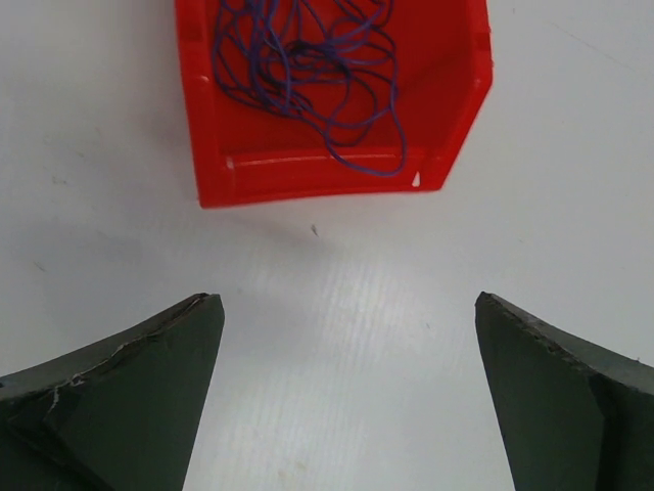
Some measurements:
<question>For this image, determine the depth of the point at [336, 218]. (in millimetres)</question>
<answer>Its depth is about 242 mm.</answer>
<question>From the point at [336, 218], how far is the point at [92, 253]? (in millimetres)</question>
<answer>My estimate is 120 mm.</answer>
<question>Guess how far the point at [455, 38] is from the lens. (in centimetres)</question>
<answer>I'd say 18.5 cm.</answer>
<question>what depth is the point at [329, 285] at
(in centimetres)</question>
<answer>It's 24.2 cm away.</answer>
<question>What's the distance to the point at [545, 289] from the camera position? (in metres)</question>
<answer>The point at [545, 289] sits about 0.279 m away.</answer>
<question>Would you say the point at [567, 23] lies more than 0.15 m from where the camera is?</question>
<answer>yes</answer>
